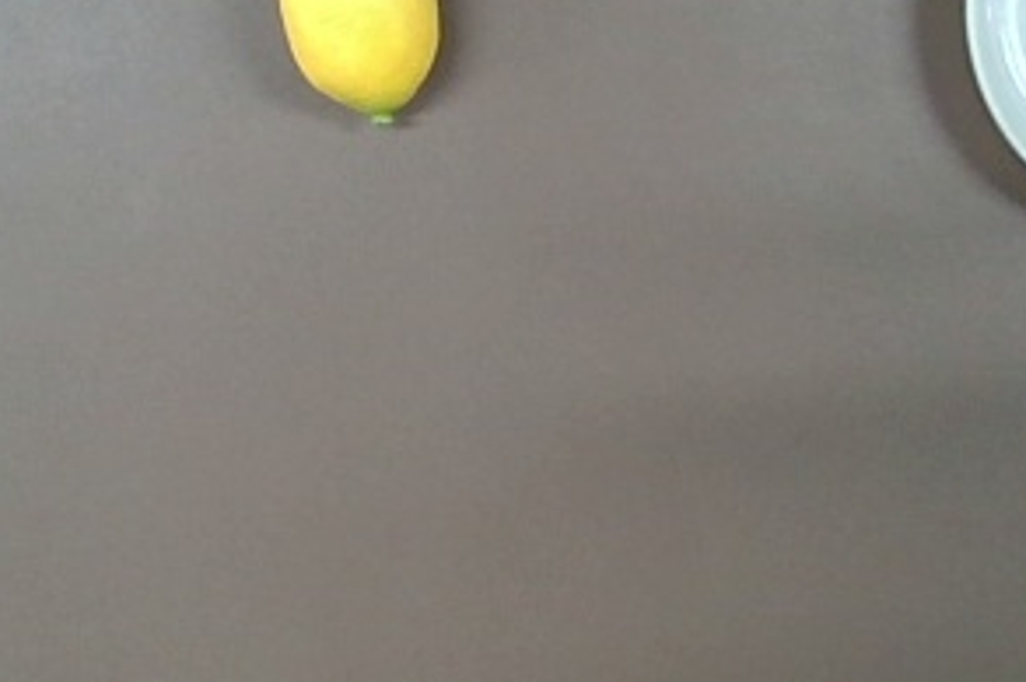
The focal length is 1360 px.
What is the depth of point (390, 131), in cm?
58.9
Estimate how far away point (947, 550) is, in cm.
61.7
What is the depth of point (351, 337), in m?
0.604
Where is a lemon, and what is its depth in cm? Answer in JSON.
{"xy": [358, 8], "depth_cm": 52.3}
